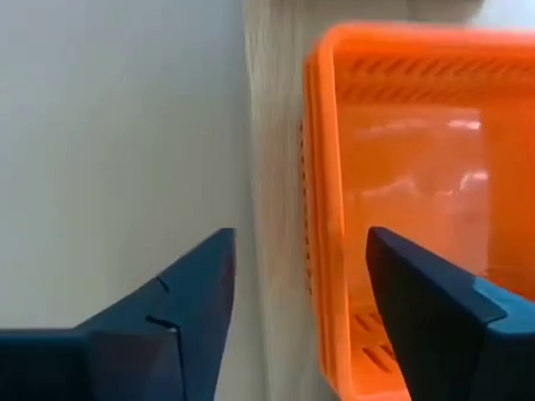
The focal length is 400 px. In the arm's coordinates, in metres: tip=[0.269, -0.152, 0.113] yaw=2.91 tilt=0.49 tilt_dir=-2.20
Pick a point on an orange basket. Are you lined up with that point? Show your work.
Orange basket: at (469, 185)
Going straight down, the gripper lands at: (264, 240)
Error right in the image ≈ 0.115 m
Error up in the image ≈ 0.029 m
Image right, in the arm's axes = (cos(yaw), sin(yaw)) = (cos(2.91), sin(2.91)) = (-0.973, 0.230)
Image up, in the arm's axes = (-sin(yaw), cos(yaw)) = (-0.230, -0.973)
Move = error right · image right + error up · image up = 0.115 · (-0.973, 0.230) + 0.029 · (-0.230, -0.973) = (-0.119, -0.002) m
New position = tip + move = (0.269, -0.152) + (-0.119, -0.002) = (0.150, -0.154) m
Length of the move = √((-0.119)² + (-0.002)²) = 0.119 m
Lined up (within 0.02 m)? 0.119 ≥ 0.02, so no
